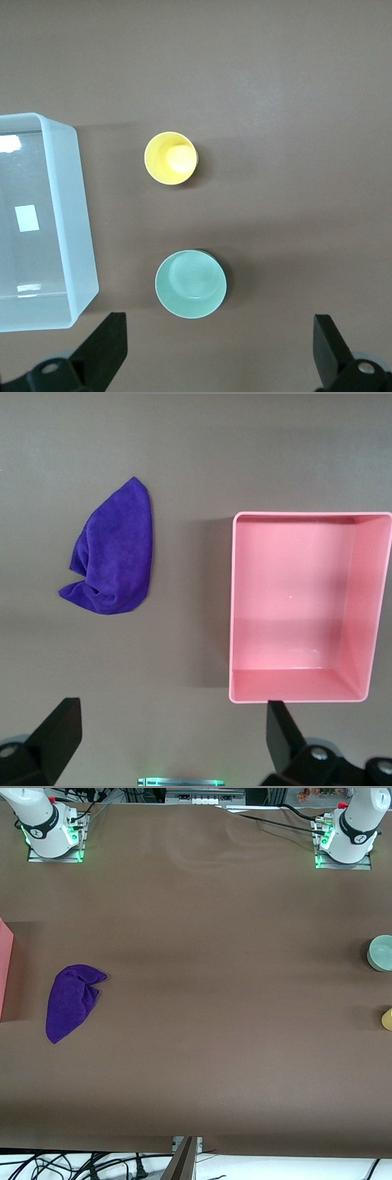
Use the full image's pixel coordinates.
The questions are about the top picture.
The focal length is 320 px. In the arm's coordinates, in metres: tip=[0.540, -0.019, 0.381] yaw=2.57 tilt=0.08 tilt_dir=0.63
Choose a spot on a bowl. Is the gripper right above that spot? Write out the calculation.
Bowl: at (190, 284)
Going straight down, the gripper lands at: (242, 198)
Gap right in the image: about -0.099 m
Gap up in the image: about -0.159 m
Image right, in the arm's axes = (cos(yaw), sin(yaw)) = (cos(2.57), sin(2.57)) = (-0.841, 0.541)
Image up, in the arm's axes = (-sin(yaw), cos(yaw)) = (-0.541, -0.841)
Move = gap right * image right + gap up * image up = -0.099 * (-0.841, 0.541) + (-0.159) * (-0.541, -0.841) = (0.169, 0.080) m
Goal = tip + move = (0.540, -0.019) + (0.169, 0.080) = (0.709, 0.061) m
Distance to move = sqrt(0.169^2 + 0.080^2) = 0.187 m
Lined up (within 0.02 m)? 0.187 >= 0.02, so no
